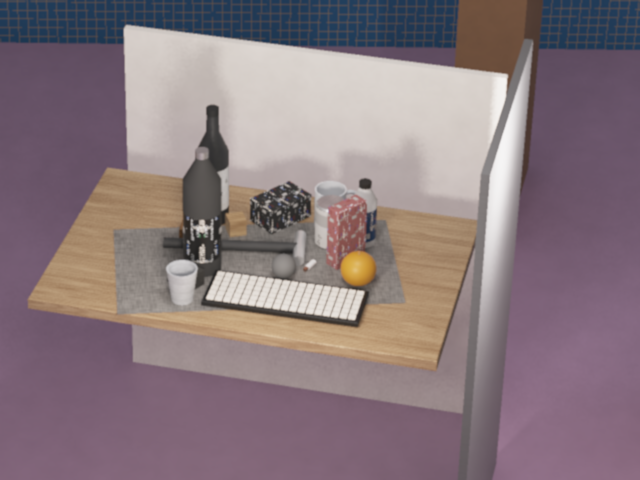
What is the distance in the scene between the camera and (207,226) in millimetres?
4926

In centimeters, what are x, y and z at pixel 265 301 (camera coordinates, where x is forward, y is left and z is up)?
(489.9, 12.2, -13.8)

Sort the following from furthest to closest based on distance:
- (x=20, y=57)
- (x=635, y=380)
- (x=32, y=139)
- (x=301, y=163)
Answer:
(x=20, y=57) > (x=32, y=139) > (x=635, y=380) > (x=301, y=163)

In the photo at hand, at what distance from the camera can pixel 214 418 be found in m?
5.759

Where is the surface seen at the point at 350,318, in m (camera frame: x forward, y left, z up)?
(4.847, -0.068, -0.174)

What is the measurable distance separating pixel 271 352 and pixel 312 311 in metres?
0.988

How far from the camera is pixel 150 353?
5932mm

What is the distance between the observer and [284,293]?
492.2 cm

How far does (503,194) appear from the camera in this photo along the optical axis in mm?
4791

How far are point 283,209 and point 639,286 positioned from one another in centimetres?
156.7

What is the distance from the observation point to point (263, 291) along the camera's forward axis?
16.168 ft

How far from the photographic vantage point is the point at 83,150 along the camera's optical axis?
22.614 ft

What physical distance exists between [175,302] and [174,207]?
40.9cm

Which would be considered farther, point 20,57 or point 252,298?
point 20,57

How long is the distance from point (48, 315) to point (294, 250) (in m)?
1.294

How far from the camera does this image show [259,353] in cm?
584.8

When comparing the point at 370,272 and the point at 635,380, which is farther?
the point at 635,380

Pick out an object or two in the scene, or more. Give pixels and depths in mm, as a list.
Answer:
- bottle (202, 214): 4906 mm
- cup (182, 281): 4858 mm
